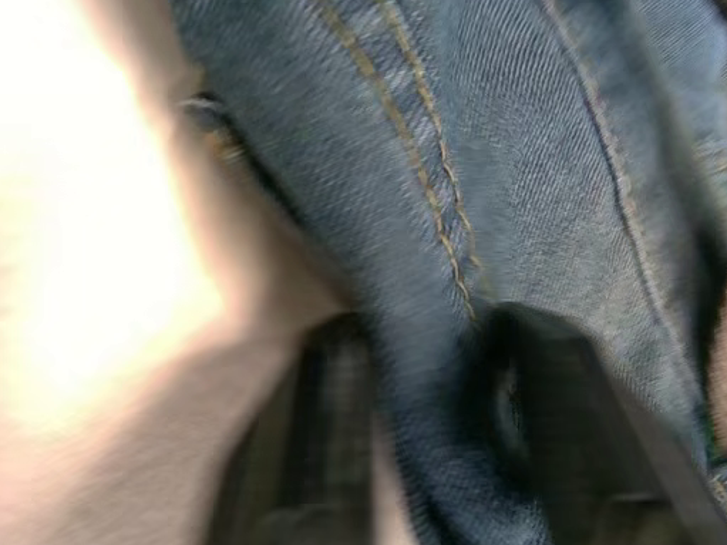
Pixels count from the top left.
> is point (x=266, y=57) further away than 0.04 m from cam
Yes.
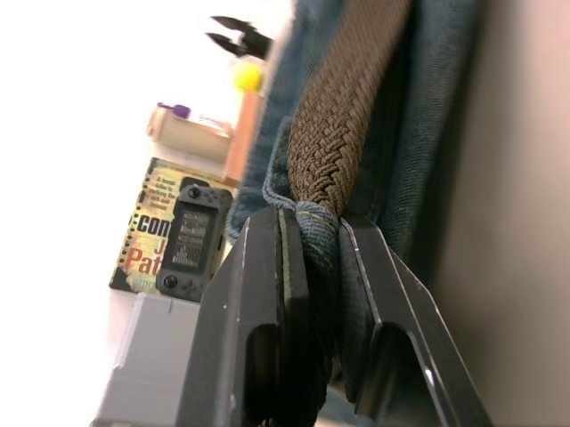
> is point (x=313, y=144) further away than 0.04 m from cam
Yes.
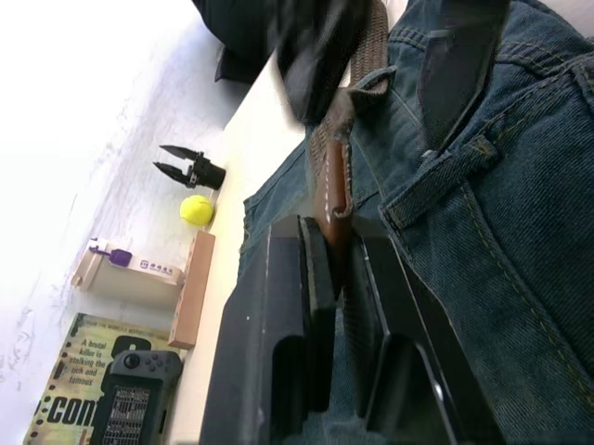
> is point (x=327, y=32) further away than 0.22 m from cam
No.
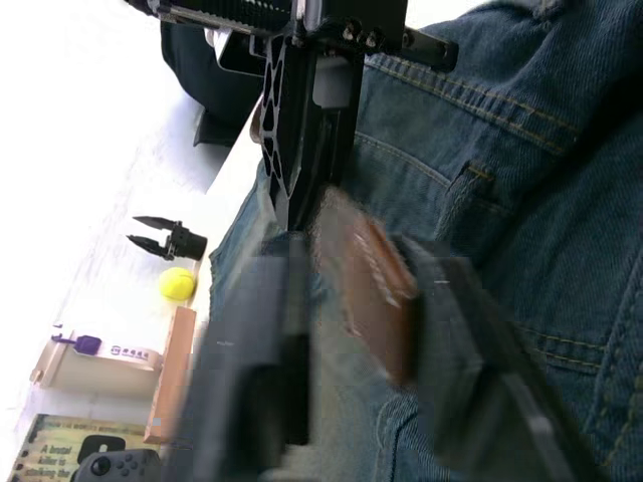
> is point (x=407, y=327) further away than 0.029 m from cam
Yes.
